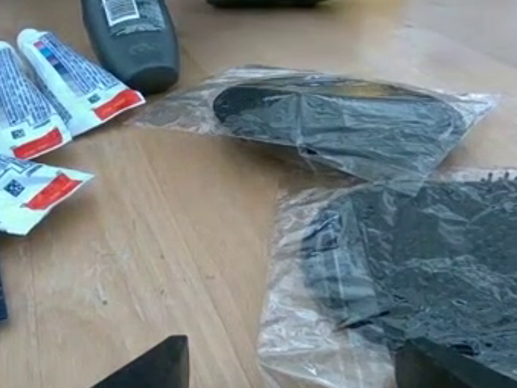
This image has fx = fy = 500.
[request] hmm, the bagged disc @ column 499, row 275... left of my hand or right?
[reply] right
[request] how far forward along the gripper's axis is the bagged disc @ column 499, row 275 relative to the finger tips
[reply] 0.026m
